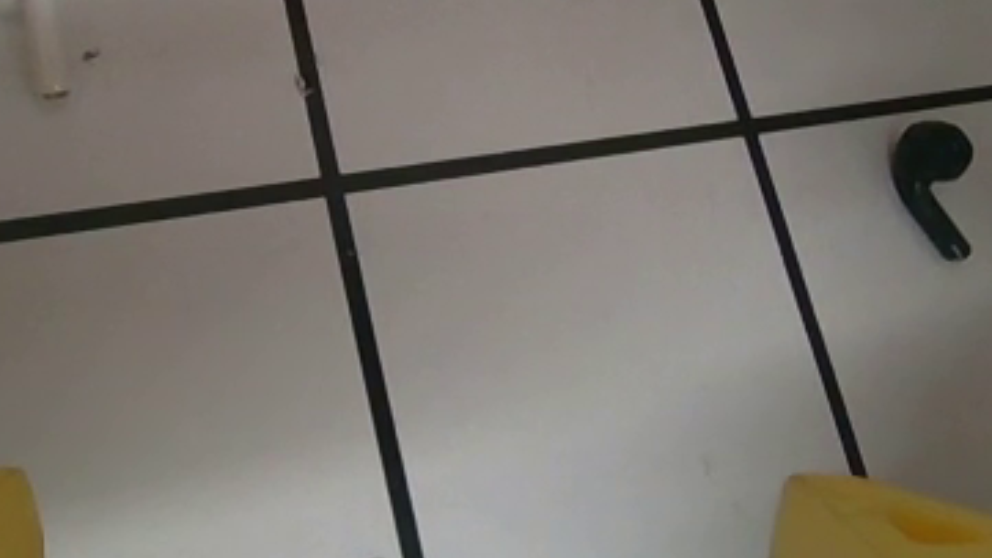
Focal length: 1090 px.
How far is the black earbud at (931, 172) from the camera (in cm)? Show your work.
Actual size: about 2.7 cm
Endpoints: (931, 122), (931, 240)
Apparent size = 240 - 122 = 118 px
Depth = focal length * actual size / apparent size = 1090 * 2.7 / 118 = 24.9 cm
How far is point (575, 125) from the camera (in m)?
0.23
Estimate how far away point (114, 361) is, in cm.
18.8
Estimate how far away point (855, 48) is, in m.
0.27
